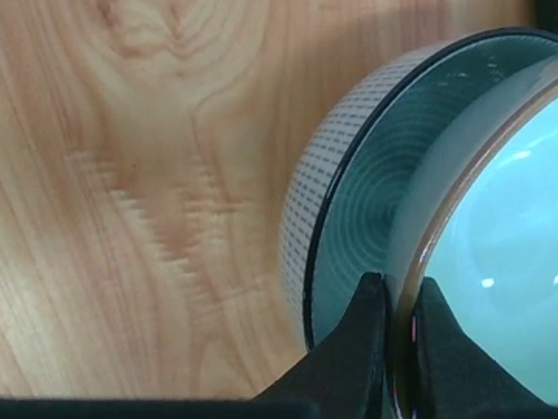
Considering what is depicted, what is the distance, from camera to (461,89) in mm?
157

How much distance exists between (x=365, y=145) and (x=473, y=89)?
0.032 m

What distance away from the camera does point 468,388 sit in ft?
0.271

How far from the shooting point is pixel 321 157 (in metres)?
0.161

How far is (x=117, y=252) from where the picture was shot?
18.5 centimetres

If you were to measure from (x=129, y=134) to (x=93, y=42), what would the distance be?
0.077 ft

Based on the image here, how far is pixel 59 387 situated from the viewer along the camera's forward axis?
189 mm

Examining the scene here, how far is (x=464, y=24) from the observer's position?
0.691 feet

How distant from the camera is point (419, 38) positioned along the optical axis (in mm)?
205

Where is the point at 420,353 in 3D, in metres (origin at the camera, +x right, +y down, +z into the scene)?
(0.021, 0.021, 0.098)

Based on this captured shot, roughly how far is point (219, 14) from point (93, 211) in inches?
2.32

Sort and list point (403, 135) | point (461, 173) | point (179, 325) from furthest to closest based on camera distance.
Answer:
point (179, 325), point (403, 135), point (461, 173)

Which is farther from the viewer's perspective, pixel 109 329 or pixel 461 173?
pixel 109 329

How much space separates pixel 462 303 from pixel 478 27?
9.7cm

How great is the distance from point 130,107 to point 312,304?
6.7 centimetres

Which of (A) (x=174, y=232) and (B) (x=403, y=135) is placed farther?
(A) (x=174, y=232)

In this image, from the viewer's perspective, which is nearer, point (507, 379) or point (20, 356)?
point (507, 379)

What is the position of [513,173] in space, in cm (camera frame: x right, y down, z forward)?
(6.0, -0.9, 16.4)

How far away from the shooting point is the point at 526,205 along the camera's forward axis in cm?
16.8

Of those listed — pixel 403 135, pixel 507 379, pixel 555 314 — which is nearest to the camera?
pixel 507 379

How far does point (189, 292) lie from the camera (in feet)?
0.648

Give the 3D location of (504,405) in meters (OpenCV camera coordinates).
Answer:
(0.027, 0.024, 0.077)

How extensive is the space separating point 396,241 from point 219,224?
7.5 cm
